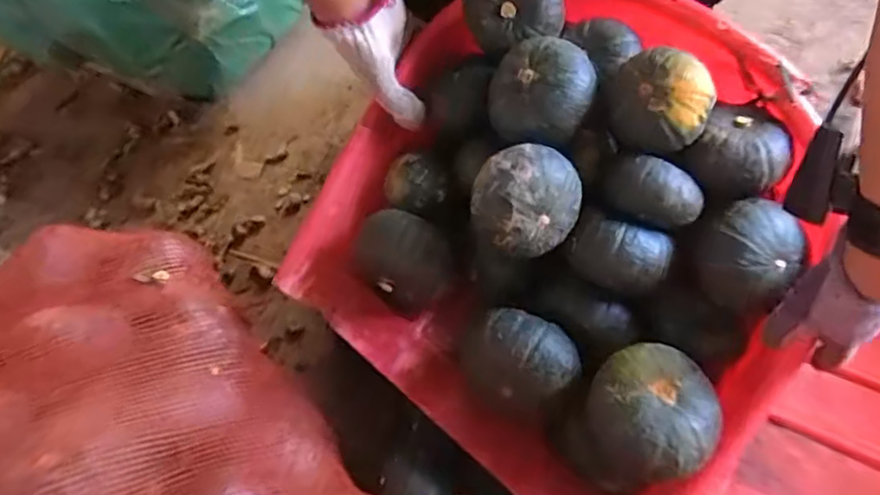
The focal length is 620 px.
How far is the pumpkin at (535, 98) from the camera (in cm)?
56.5
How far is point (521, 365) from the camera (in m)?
0.511
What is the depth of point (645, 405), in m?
0.472
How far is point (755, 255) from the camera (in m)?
0.502
